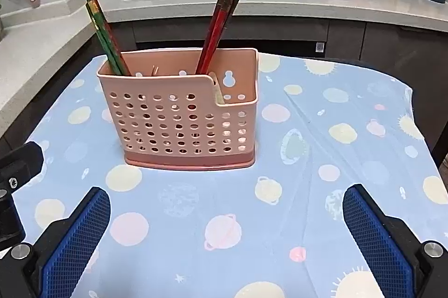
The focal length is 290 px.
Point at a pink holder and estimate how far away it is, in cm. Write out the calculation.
Pixel: (181, 114)
Edges: (109, 110), (256, 109)
Size in the image = sqrt((256 - 109)**2 + (110 - 109)**2) = 147 px
True size ~ 17.8 cm
Distance = focal length * true size / size in the image = 290 * 17.8 / 147 = 35.1 cm
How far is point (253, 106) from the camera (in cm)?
32.7
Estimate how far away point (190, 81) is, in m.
0.30
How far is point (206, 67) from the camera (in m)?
0.33
